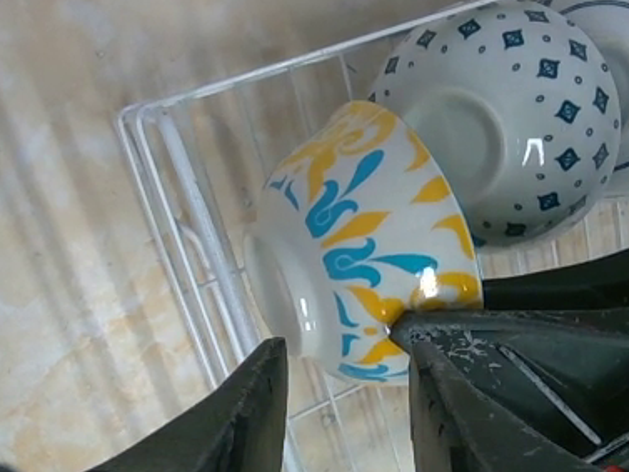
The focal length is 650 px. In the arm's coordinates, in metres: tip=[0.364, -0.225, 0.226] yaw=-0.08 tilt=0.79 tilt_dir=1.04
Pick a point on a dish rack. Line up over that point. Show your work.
Dish rack: pixel (206, 145)
Where the gripper would land: (191, 248)
Offset right in the image ≈ 0.009 m
Offset up in the image ≈ 0.053 m
Image right, in the arm's axes = (cos(yaw), sin(yaw)) = (cos(-0.08), sin(-0.08)) = (0.997, -0.080)
Image up, in the arm's axes = (-sin(yaw), cos(yaw)) = (0.080, 0.997)
Move = offset right × image right + offset up × image up = 0.009 × (0.997, -0.080) + 0.053 × (0.080, 0.997) = (0.013, 0.052) m
Goal = tip + move = (0.364, -0.225) + (0.013, 0.052) = (0.377, -0.173) m
Length of the move = √(0.013² + 0.052²) = 0.054 m
Already lined up (within 0.02 m)? 0.054 ≥ 0.02, so no
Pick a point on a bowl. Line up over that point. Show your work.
Bowl: pixel (506, 90)
Where the gripper would land: (191, 248)
Offset right in the image ≈ 0.100 m
Offset up in the image ≈ 0.071 m
Image right, in the arm's axes = (cos(yaw), sin(yaw)) = (cos(-0.08), sin(-0.08)) = (0.997, -0.080)
Image up, in the arm's axes = (-sin(yaw), cos(yaw)) = (0.080, 0.997)
Move = offset right × image right + offset up × image up = 0.100 × (0.997, -0.080) + 0.071 × (0.080, 0.997) = (0.105, 0.063) m
Goal = tip + move = (0.364, -0.225) + (0.105, 0.063) = (0.469, -0.162) m
Length of the move = √(0.105² + 0.063²) = 0.122 m
Already lined up (within 0.02 m)? 0.122 ≥ 0.02, so no
